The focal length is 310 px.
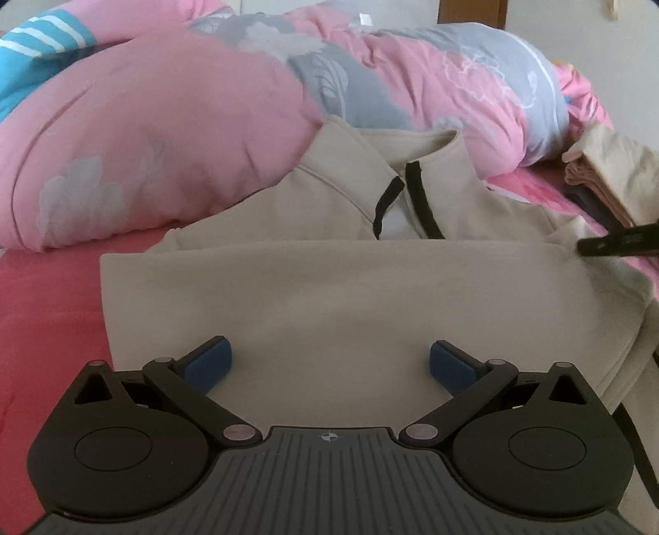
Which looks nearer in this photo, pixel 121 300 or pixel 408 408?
pixel 408 408

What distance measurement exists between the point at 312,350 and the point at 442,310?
79 millimetres

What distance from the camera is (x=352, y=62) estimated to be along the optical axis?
0.939ft

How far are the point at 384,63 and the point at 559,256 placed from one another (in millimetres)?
320

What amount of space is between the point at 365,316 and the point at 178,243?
13.1 centimetres

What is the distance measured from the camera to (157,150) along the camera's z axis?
8.22 inches

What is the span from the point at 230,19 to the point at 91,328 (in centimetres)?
43.9

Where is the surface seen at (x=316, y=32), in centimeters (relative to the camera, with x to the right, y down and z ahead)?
(-2.0, -36.2, 36.2)

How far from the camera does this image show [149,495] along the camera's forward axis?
37 mm

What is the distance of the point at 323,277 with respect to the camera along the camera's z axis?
0.175m

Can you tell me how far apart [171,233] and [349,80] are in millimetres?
230

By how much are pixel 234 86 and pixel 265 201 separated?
5.06 inches

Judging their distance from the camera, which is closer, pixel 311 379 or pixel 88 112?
pixel 311 379

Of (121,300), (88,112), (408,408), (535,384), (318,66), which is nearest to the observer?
(535,384)

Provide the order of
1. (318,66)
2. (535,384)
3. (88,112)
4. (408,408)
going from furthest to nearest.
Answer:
(318,66), (88,112), (408,408), (535,384)

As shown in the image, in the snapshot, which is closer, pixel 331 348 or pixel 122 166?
pixel 331 348

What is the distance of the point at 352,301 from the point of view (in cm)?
16.8

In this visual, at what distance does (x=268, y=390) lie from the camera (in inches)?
4.91

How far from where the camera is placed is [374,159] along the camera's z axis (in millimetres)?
253

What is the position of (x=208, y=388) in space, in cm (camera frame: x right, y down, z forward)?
(-4.8, 4.6, 11.0)

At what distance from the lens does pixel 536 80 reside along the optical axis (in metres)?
0.364

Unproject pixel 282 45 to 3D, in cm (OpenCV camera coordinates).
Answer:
(-5.4, -26.1, 28.1)

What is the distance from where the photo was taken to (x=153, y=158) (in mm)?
209
